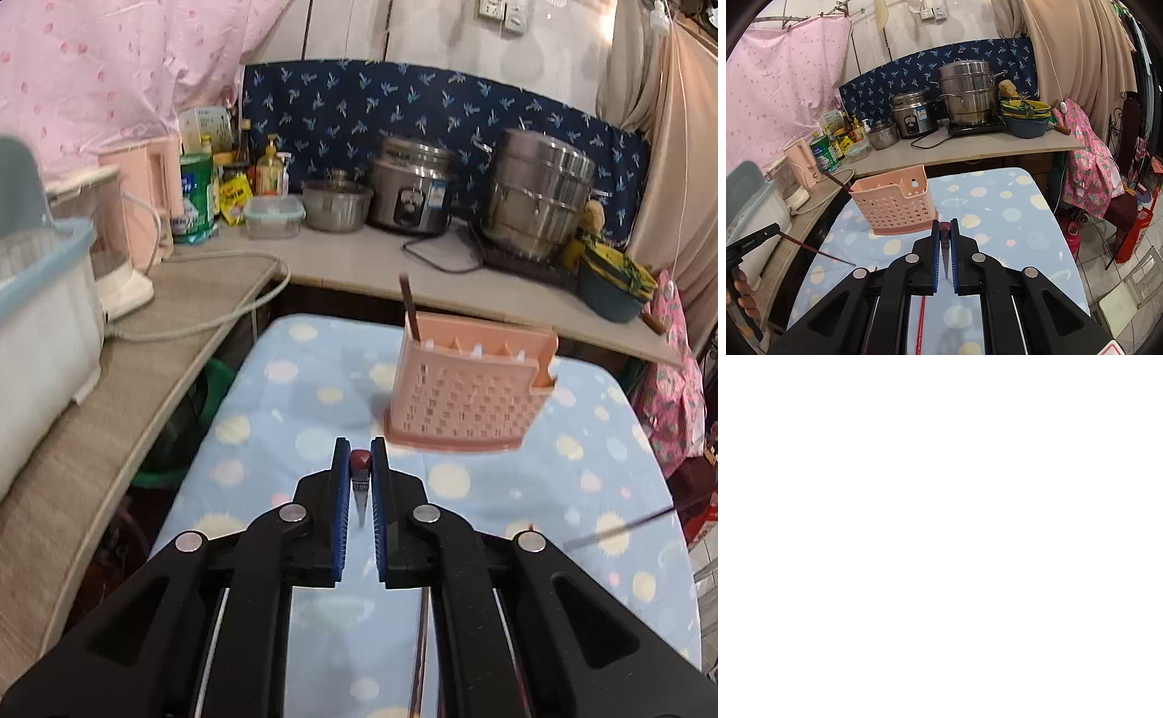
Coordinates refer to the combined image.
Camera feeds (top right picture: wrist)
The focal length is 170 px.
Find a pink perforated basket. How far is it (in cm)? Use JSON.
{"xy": [889, 208], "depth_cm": 37.1}
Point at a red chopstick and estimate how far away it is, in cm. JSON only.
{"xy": [921, 322], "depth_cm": 21.9}
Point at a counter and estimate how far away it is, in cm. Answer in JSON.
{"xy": [971, 153], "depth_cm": 64.0}
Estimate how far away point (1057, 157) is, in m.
0.735
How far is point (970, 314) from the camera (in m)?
0.219
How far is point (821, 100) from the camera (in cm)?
84.3
